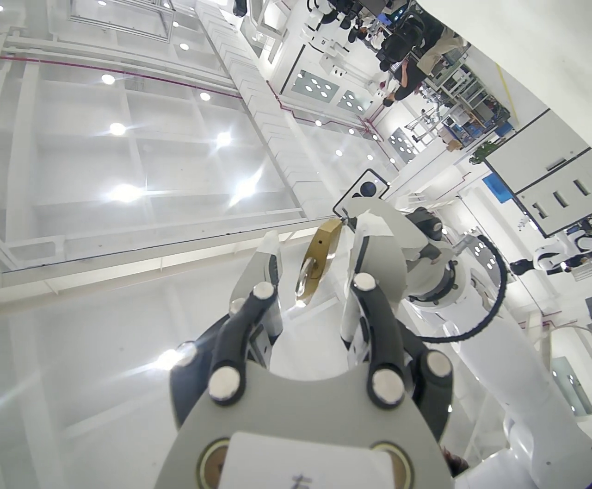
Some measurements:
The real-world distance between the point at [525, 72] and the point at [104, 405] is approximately 10.2 feet.
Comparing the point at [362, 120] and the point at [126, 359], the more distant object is the point at [362, 120].
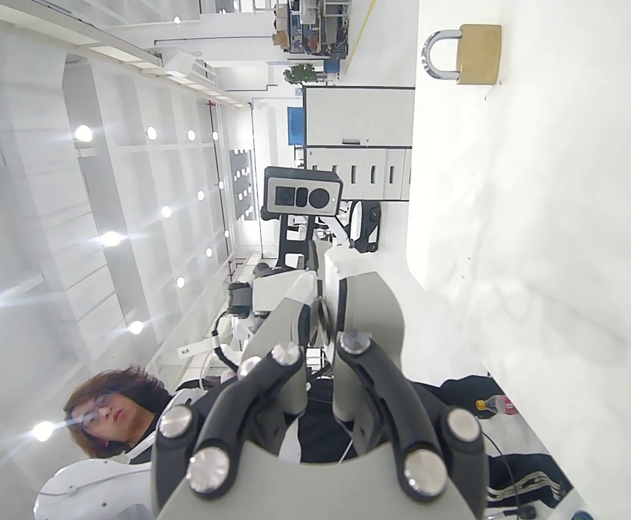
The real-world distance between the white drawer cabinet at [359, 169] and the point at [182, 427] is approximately 6.4 feet.
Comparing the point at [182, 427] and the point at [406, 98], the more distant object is the point at [406, 98].
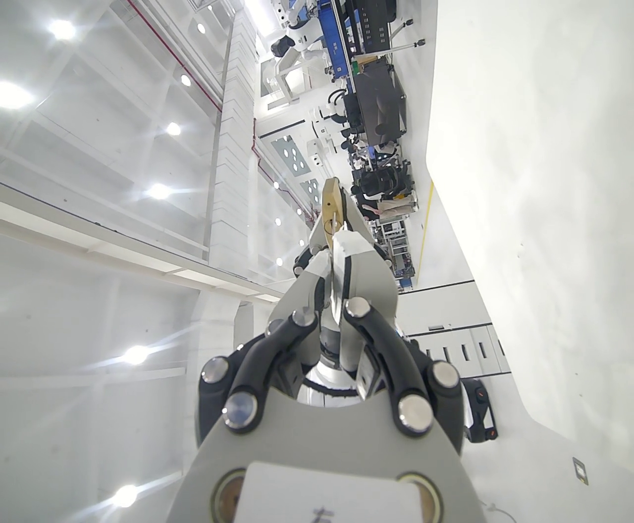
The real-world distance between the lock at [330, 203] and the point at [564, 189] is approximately 0.7 feet.
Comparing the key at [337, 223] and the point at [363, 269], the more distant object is the key at [337, 223].
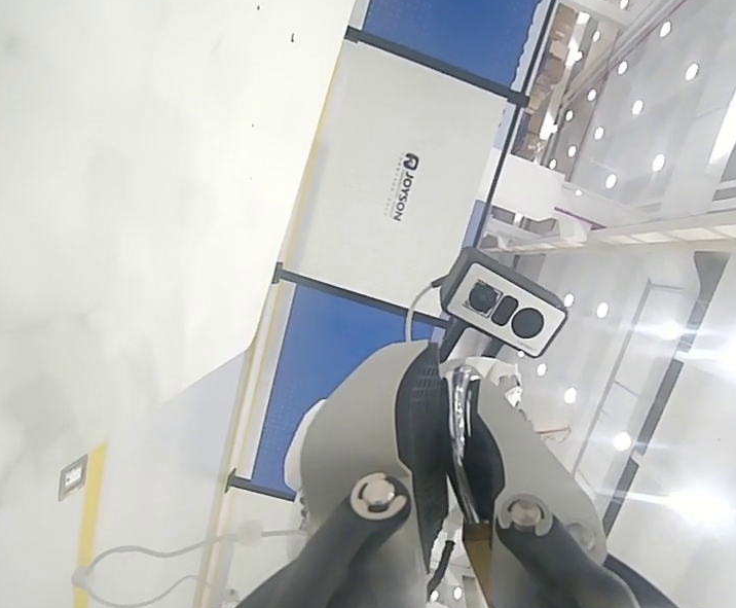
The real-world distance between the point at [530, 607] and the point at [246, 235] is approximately 1.8 feet.
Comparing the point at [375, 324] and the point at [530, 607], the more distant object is the point at [375, 324].
